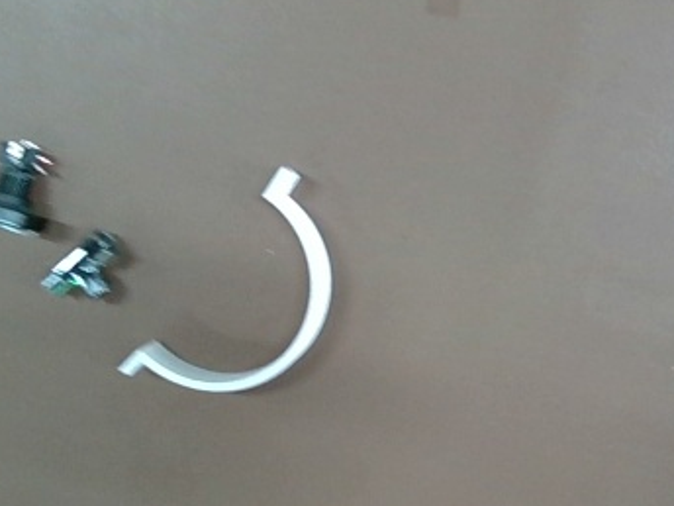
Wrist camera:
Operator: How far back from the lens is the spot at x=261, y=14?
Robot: The depth is 56.2 centimetres.
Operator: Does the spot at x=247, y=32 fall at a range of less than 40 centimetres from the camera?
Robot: No
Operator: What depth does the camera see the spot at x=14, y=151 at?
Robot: About 59.8 centimetres from the camera.
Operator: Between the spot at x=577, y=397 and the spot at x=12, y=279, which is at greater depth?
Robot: The spot at x=12, y=279 sits farther back.
